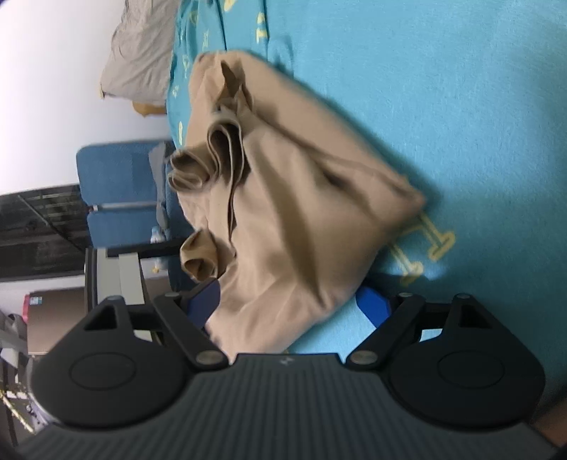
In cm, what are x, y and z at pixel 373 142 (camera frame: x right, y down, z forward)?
(4.7, -4.3, 13.5)

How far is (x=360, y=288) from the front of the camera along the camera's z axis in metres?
0.130

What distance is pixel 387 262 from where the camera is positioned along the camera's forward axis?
0.134 meters

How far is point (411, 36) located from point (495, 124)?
65 millimetres

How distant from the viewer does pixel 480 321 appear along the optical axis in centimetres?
6.8

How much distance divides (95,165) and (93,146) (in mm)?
111

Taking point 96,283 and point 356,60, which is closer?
point 356,60

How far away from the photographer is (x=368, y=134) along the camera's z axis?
0.139 metres

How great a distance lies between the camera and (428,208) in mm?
115

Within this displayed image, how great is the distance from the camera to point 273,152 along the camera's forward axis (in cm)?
15.5

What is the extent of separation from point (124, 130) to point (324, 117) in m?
1.377

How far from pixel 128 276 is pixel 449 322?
911 millimetres

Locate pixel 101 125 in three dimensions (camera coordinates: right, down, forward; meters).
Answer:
(-0.960, -0.486, 1.043)

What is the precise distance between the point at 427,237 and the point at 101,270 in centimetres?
92.6

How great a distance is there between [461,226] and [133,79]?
1.155m

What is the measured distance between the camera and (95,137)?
1.063m

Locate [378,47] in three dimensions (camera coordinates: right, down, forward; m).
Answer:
(0.052, -0.100, 0.122)

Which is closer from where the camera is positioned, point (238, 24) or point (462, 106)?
point (462, 106)

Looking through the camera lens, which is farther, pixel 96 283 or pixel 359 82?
pixel 96 283

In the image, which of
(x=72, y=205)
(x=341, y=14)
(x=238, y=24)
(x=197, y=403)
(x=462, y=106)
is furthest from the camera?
(x=72, y=205)

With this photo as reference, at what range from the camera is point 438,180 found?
0.357ft

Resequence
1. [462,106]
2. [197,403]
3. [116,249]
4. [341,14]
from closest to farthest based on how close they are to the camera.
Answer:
[197,403] < [462,106] < [341,14] < [116,249]

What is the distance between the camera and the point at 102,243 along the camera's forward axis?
55.61 inches
